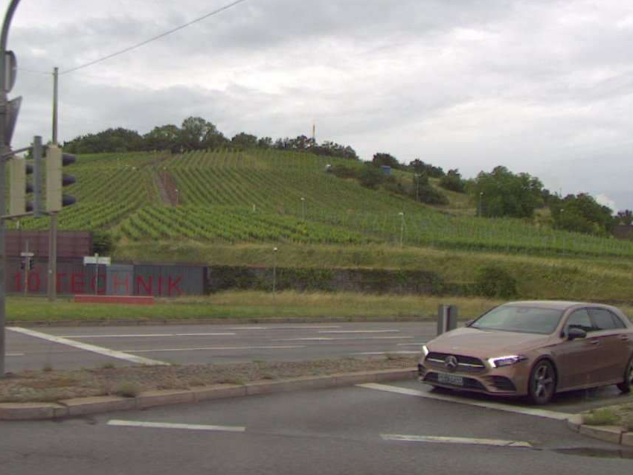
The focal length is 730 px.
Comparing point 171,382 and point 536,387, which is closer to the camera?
point 171,382

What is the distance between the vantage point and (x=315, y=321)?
80.7 ft

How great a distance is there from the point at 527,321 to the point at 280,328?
913cm

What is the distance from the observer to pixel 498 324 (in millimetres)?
11845

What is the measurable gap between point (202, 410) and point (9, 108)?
494 centimetres

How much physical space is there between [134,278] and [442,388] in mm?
49682

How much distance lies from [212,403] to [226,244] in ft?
196

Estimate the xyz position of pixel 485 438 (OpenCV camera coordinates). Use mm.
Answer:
(1717, 2013, 8025)

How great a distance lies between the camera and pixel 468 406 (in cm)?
1010

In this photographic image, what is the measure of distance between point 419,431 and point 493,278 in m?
60.1

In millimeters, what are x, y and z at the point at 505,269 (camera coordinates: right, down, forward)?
(15709, 2715, 67260)

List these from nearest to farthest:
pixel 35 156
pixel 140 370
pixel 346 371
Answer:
pixel 35 156 → pixel 140 370 → pixel 346 371

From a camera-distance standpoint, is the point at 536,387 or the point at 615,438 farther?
the point at 536,387

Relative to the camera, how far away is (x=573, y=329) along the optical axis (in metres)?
11.8

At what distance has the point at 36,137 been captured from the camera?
9.12 m

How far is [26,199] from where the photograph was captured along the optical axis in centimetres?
1006

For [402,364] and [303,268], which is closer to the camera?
[402,364]

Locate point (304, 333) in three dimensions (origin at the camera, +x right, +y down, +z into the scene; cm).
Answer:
(-35, 249, 1995)

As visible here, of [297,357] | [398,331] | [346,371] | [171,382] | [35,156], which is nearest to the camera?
[35,156]

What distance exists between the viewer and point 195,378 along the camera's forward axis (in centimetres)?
1014

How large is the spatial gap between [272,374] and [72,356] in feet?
13.7

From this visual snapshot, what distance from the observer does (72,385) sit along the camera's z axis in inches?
349

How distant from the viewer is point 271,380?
35.8 ft
